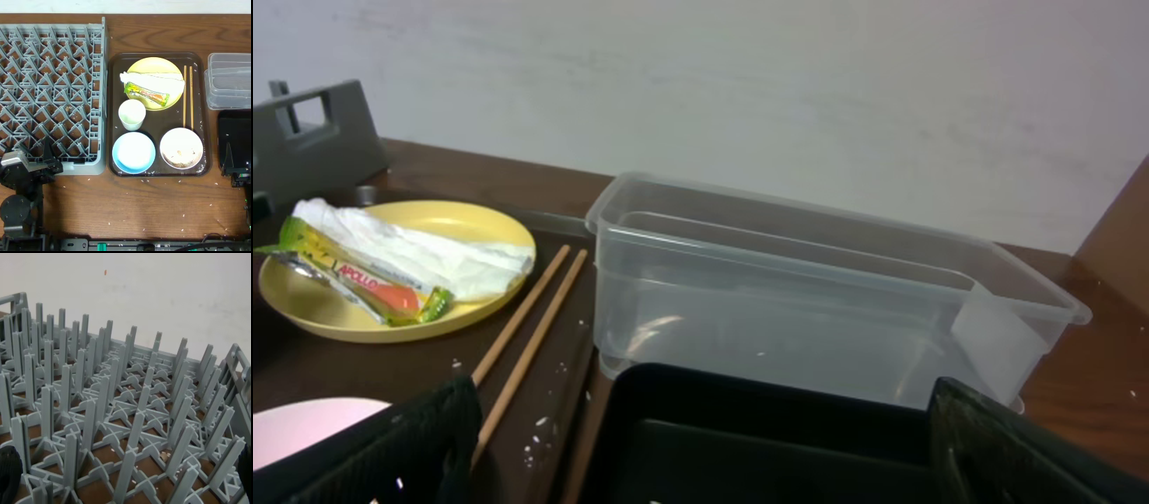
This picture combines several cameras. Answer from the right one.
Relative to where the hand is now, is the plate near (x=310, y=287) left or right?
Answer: Left.
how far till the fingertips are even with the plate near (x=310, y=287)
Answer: 217 mm.
